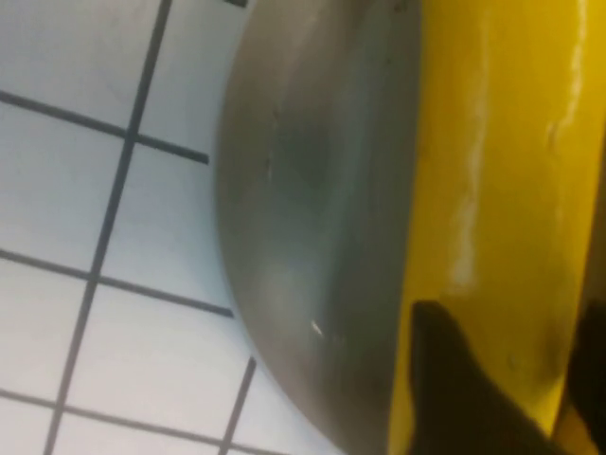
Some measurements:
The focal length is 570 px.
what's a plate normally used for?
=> It's normally used for holding or serving food.
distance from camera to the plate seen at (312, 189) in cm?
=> 15.7 cm
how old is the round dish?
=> Can't tell its age from the photo.
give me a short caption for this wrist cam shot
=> Shiny yellow object over a greyish plate on tiles
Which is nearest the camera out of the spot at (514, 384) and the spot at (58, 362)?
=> the spot at (514, 384)
